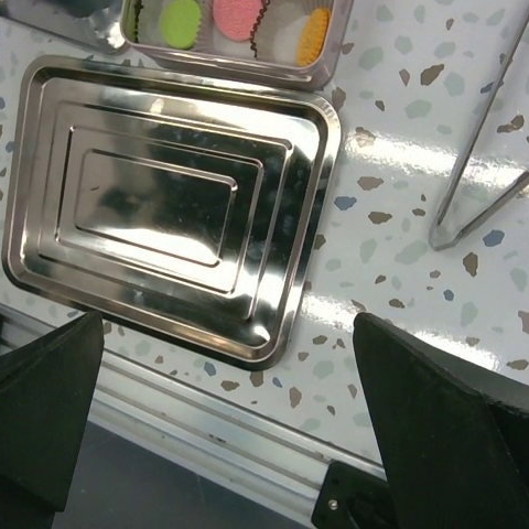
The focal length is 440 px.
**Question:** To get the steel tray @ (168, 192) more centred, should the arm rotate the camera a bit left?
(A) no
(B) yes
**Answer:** B

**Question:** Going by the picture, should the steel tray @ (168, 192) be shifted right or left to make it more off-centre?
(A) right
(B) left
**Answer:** B

